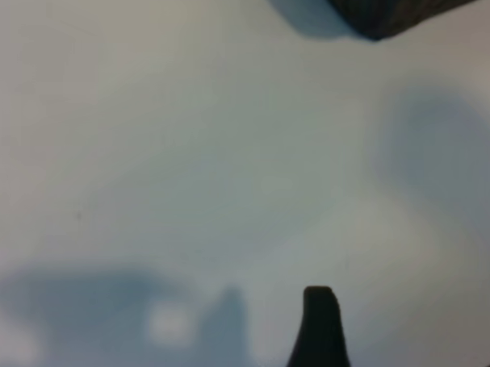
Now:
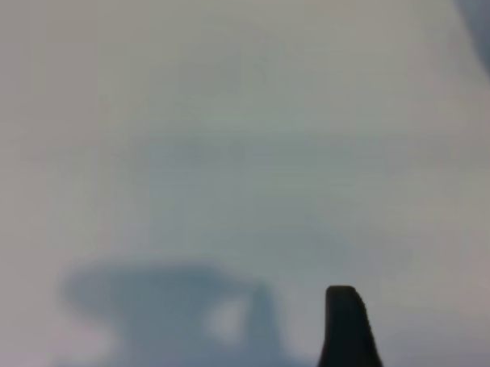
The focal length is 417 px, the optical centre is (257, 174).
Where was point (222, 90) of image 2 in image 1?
[74, 147]
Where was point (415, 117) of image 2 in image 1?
[270, 106]
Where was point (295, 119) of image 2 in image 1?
[159, 150]
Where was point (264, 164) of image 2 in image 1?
[144, 206]
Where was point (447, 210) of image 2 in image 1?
[323, 183]
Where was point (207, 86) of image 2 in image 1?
[57, 148]
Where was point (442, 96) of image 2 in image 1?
[288, 76]
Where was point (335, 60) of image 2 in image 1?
[177, 75]
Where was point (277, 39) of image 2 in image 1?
[111, 72]
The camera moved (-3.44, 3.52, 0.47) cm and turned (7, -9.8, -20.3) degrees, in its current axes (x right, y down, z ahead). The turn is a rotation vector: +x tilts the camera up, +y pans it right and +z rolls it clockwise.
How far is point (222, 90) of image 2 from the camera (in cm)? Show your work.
Same point in image 1: (74, 147)
Lens distortion: small
With the camera's turn undone = (74, 147) rotated by (-7, 9.8, 20.3) degrees = (164, 151)
Parallax in y = 151 - 90 = 61 px
Pixels from centre = 151 - 174 = -23 px
Depth = (focal length * move down - pixels from centre * move ahead) / parallax = (417 * 3.52 - (-23) * 0.47) / 61 = (1467.84 - (-10.81)) / 61 = 1478.65 / 61 = 24.2 cm
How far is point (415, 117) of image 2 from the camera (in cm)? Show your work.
Same point in image 1: (270, 106)
Lens distortion: small
With the camera's turn undone = (270, 106) rotated by (-7, 9.8, 20.3) degrees = (355, 177)
Parallax in x = 355 - 415 = -60 px
Pixels from centre = 355 - 257 = 98 px
Depth = (focal length * move right - pixels from centre * move ahead) / parallax = (417 * (-3.44) - 98 * 0.47) / (-60) = (-1434.48 - 46.06) / (-60) = -1480.54 / (-60) = 24.7 cm
